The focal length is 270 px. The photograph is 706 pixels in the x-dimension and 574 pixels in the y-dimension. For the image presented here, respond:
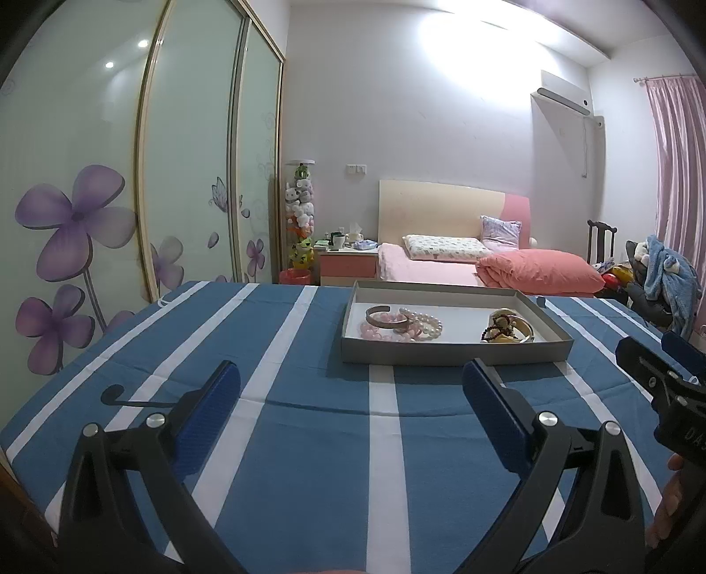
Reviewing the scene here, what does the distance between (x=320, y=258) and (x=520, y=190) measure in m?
1.981

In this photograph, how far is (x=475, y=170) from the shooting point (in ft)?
6.863

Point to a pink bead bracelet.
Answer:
[384,331]

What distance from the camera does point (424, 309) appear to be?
456 millimetres

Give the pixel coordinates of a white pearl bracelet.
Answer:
(426, 323)

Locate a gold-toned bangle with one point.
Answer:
[519, 331]

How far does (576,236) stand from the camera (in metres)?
2.191

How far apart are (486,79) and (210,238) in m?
2.691

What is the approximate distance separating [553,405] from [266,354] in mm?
349

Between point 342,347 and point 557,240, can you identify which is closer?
point 342,347

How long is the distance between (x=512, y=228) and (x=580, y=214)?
1.105 metres

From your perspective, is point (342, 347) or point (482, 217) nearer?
point (342, 347)

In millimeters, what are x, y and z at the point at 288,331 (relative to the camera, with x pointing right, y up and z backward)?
(-92, -63, -380)

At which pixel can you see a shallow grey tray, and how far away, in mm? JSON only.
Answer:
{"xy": [455, 356], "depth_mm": 296}

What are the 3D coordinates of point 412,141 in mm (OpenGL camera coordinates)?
(516, 1254, -2052)

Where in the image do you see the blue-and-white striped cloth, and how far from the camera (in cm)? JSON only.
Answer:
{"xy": [309, 442], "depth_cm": 20.1}

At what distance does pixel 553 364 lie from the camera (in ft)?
0.937

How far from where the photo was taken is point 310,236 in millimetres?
2229

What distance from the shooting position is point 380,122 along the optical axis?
79.07 inches

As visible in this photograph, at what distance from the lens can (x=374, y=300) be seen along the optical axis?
1.583 feet

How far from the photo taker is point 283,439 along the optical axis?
0.202 metres

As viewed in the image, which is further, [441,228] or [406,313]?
[441,228]
